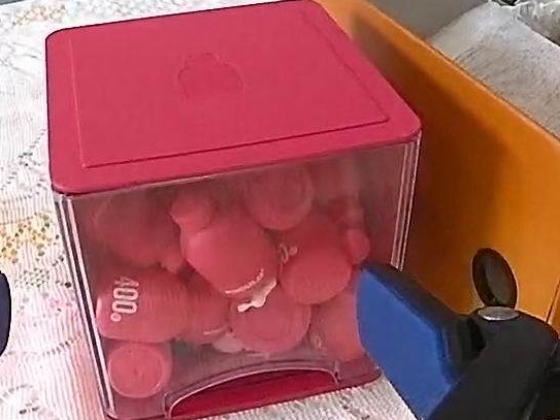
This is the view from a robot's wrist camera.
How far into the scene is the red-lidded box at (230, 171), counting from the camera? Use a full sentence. The estimated depth of the red-lidded box at (230, 171) from the camera is 223 mm.
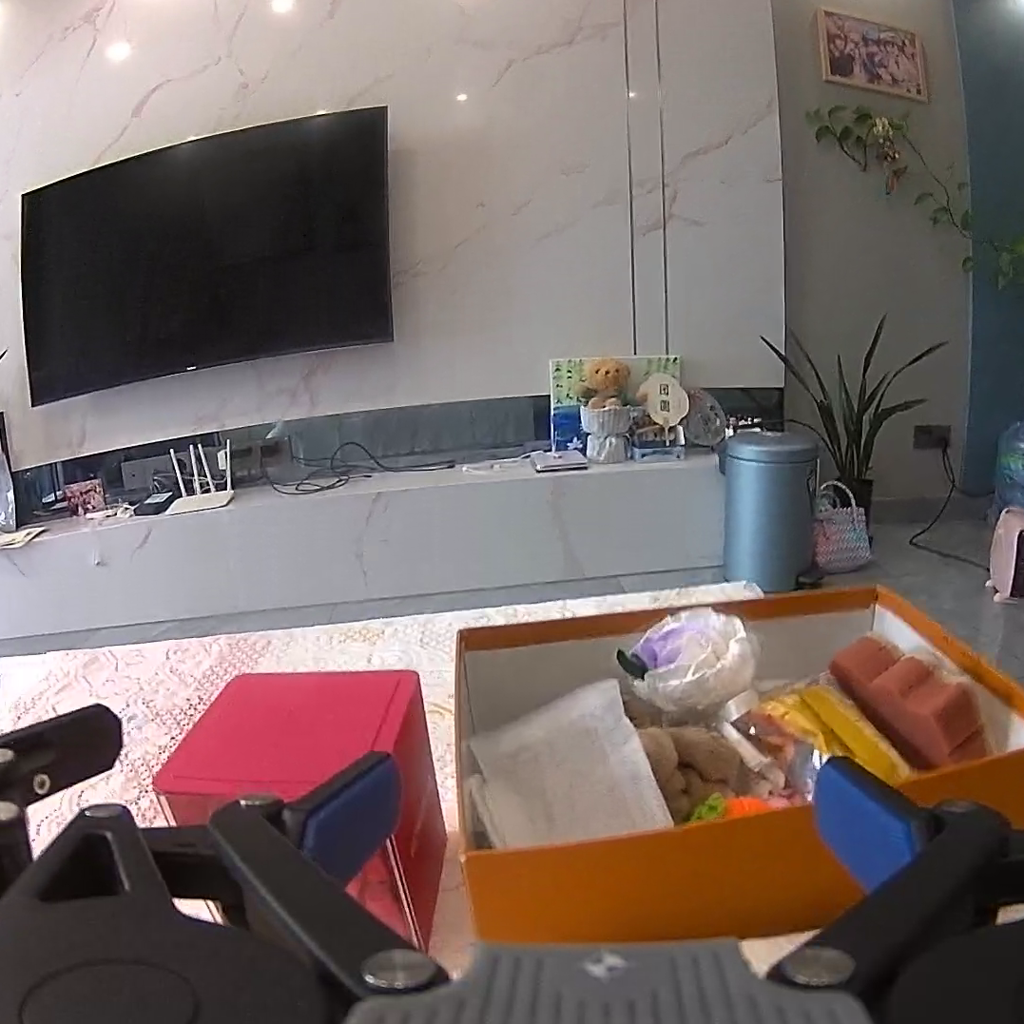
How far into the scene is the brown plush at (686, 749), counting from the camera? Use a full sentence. The estimated depth of the brown plush at (686, 749) from the camera is 363 mm.
